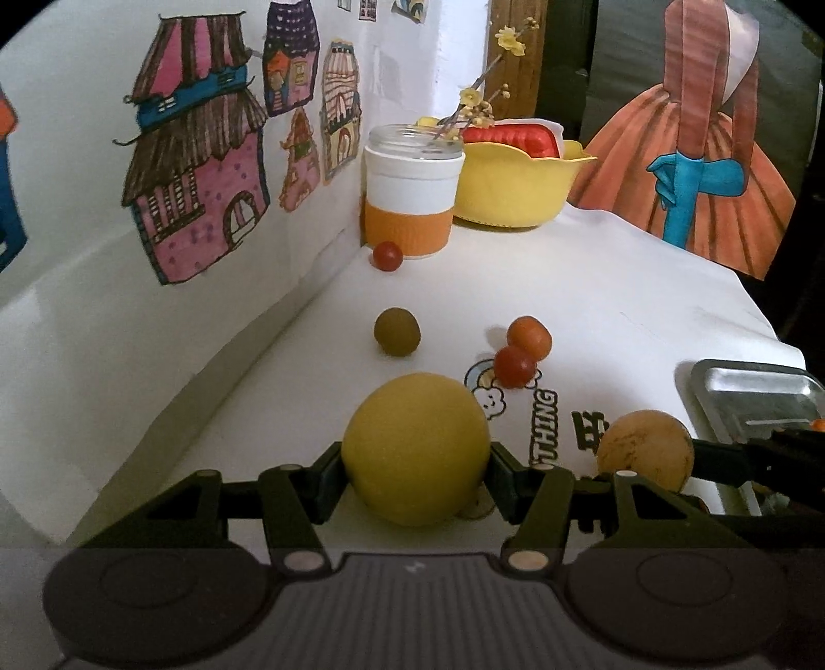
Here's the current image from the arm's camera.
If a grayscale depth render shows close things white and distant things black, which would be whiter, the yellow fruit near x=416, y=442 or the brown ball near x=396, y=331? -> The yellow fruit.
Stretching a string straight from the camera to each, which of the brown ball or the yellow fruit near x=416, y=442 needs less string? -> The yellow fruit.
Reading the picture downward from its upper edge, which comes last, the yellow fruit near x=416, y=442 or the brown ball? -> The yellow fruit.
